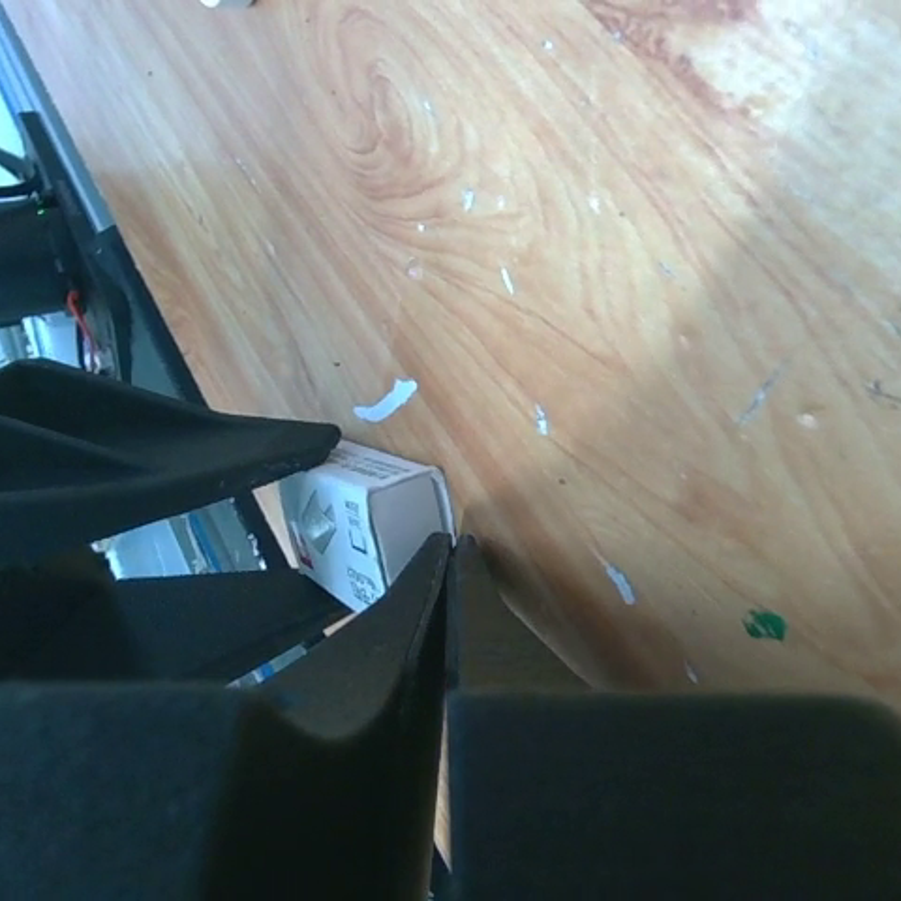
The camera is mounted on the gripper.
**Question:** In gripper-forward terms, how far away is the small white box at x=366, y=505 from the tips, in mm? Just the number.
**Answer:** 6

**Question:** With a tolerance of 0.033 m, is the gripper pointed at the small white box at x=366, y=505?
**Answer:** yes

